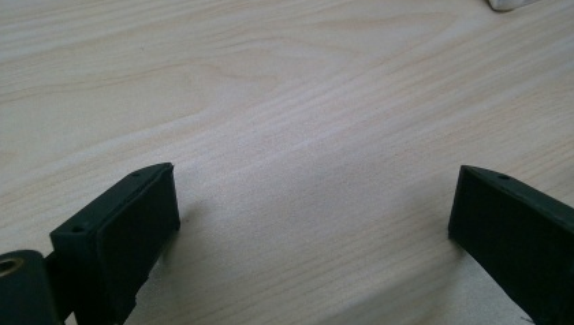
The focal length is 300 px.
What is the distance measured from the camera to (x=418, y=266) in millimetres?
94

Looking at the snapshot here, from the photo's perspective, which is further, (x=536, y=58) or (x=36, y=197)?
(x=536, y=58)

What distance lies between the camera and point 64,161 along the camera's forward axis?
0.111m

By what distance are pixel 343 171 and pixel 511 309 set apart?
0.214ft

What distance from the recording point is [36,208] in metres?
0.103

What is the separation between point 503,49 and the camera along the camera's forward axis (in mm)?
134

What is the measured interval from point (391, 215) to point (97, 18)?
16.3 centimetres

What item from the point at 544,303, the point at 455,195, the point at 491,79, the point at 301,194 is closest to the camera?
the point at 544,303

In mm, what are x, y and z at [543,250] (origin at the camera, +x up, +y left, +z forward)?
(-18, -53, 61)

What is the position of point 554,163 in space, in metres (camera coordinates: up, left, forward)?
(0.000, -0.099, 0.109)

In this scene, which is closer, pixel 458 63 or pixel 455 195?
pixel 455 195

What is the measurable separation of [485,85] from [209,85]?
0.385 feet

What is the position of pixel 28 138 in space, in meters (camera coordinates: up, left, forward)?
(0.009, 0.102, 0.115)

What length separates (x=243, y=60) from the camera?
13.2cm

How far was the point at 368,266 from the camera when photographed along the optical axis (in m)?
0.094

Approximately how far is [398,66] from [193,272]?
11.6cm

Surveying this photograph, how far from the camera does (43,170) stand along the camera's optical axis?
4.31 inches

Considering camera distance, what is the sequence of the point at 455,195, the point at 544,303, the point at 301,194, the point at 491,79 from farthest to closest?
the point at 491,79
the point at 301,194
the point at 455,195
the point at 544,303

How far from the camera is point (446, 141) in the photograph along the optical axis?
11.3cm

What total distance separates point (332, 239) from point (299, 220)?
0.041 feet

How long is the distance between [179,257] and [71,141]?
0.215ft

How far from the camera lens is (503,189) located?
70 mm

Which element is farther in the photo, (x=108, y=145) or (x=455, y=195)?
(x=108, y=145)
